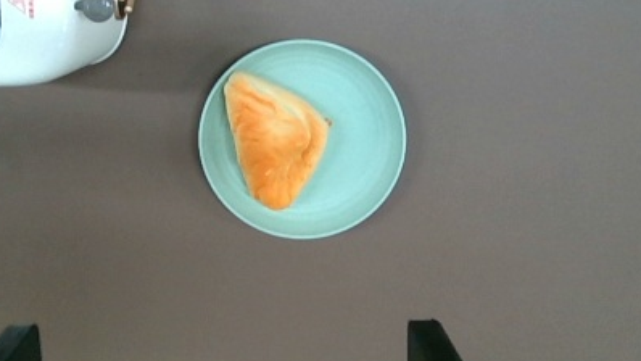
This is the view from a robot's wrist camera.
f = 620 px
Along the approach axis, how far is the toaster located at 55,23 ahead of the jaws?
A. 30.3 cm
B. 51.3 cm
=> A
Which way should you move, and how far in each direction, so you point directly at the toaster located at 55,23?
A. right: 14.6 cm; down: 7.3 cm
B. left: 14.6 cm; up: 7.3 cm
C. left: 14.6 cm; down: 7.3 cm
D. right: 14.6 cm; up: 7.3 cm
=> B
